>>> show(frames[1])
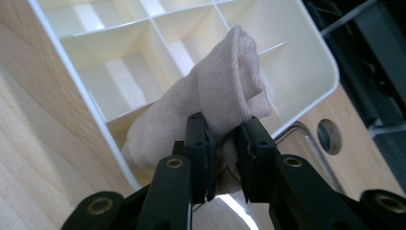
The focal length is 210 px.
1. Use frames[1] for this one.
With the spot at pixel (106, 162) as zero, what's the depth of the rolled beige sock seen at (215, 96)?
Approx. -7.4 cm.
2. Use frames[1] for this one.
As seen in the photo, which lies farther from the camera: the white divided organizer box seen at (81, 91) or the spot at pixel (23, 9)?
The spot at pixel (23, 9).
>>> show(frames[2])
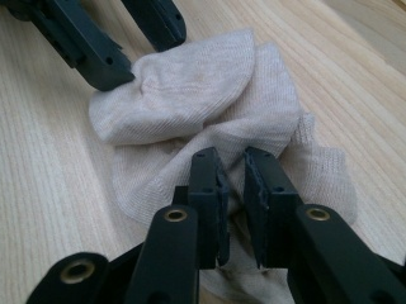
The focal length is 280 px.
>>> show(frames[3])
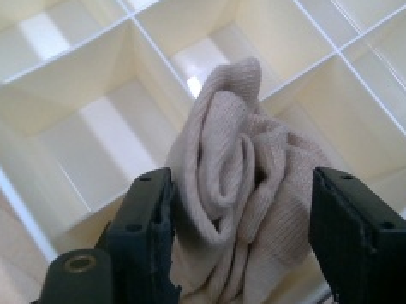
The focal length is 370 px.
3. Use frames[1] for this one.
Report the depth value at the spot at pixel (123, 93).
Approx. 17.6 cm.
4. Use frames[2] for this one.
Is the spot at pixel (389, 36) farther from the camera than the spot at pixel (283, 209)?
Yes.
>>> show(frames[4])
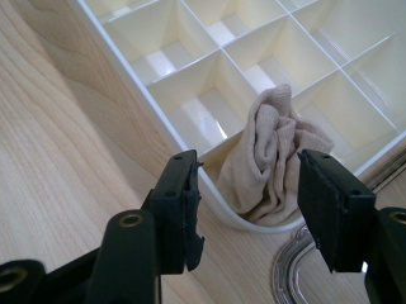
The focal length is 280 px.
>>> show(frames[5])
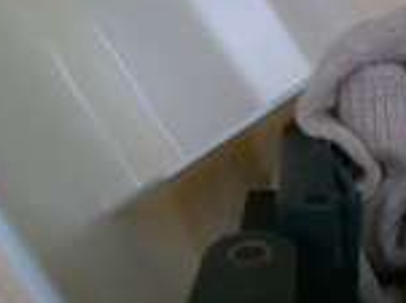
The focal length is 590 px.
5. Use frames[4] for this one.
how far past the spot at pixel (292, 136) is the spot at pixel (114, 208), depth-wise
Approx. 5.7 cm.
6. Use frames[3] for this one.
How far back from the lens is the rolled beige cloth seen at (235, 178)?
Approx. 9.6 cm.
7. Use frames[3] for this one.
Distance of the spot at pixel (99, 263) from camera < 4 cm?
No.
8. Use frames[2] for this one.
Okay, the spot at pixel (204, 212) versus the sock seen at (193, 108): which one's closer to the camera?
The spot at pixel (204, 212).
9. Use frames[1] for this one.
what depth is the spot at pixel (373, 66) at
Approx. 159.3 cm.
